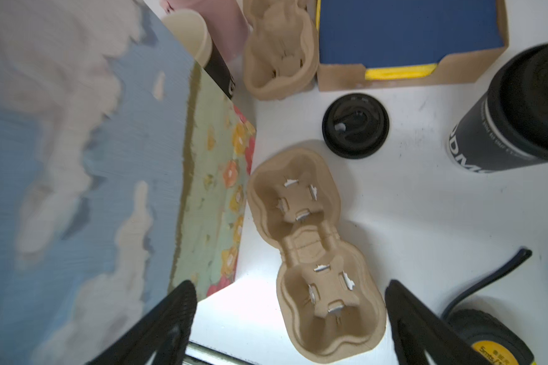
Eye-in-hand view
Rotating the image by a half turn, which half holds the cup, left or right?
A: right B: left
A
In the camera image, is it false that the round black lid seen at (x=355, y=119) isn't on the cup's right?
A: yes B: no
A
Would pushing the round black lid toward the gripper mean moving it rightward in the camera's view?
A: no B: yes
A
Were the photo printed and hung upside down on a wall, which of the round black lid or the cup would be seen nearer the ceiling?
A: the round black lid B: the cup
A
